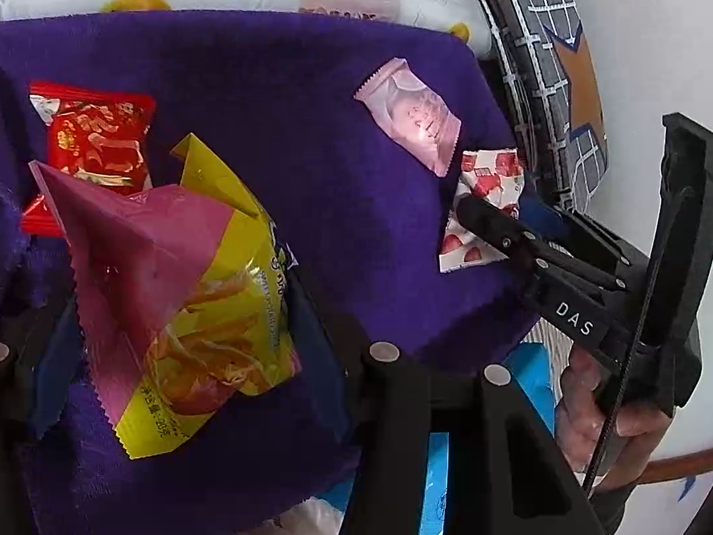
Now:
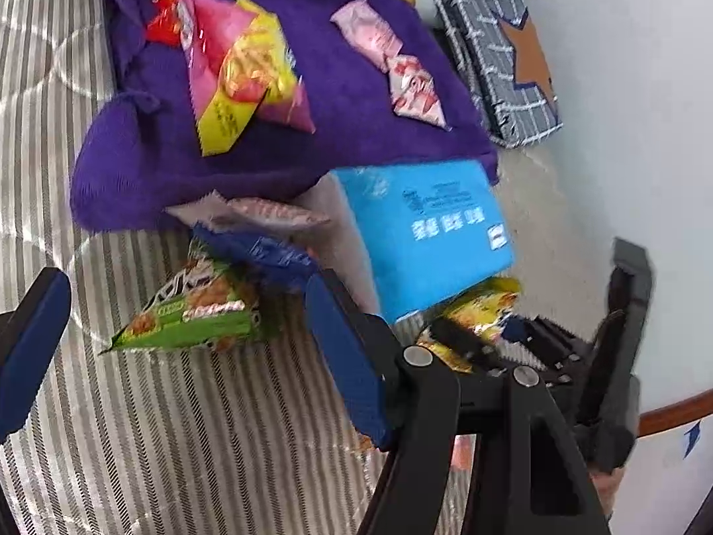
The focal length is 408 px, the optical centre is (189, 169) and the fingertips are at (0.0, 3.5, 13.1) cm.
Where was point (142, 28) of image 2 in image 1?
[19, 210]
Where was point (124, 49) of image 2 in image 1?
out of view
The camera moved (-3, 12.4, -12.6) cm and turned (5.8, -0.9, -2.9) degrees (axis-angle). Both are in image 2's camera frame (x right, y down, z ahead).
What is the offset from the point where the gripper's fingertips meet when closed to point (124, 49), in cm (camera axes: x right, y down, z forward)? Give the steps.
Match in image 1: out of view, so can't triangulate
Depth by eye ≈ 24.6 cm
Right of the camera ≈ -4.0 cm
Down from the camera ≈ -7.5 cm
From the fingertips = (right, down, depth) − fingertips = (-4.0, -7.5, 24.6) − (0.0, 3.5, 13.1) = (-4.0, -11.0, 11.5) cm
Would the fingertips close on that exact spot? no
